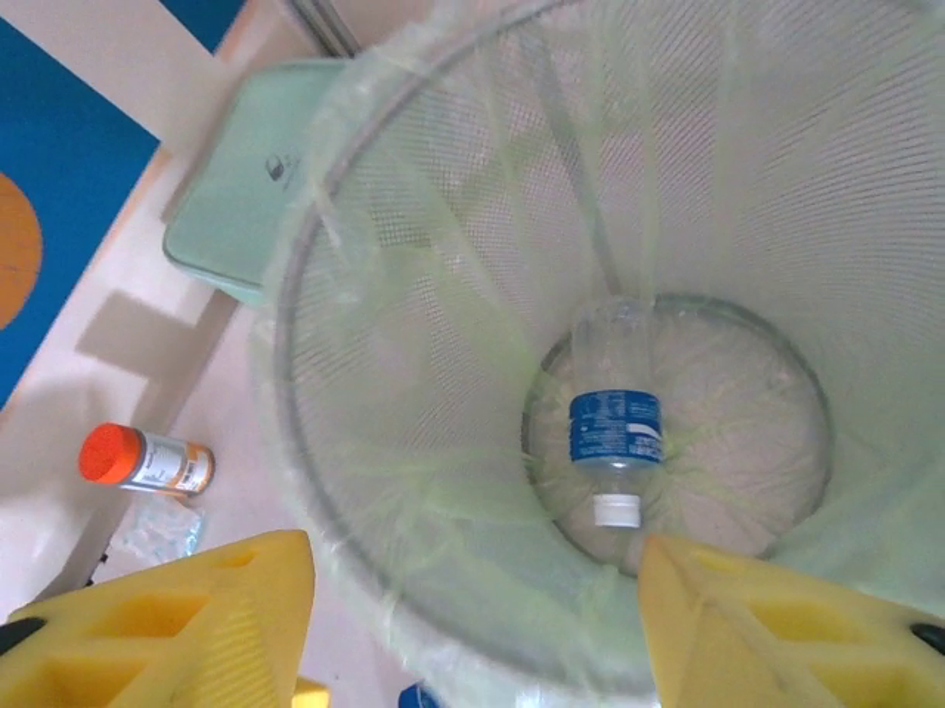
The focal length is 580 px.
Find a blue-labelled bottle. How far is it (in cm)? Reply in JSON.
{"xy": [614, 406], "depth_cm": 37.4}
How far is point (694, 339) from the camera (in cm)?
44.3
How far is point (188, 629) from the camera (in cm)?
6.2
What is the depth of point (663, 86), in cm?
26.6
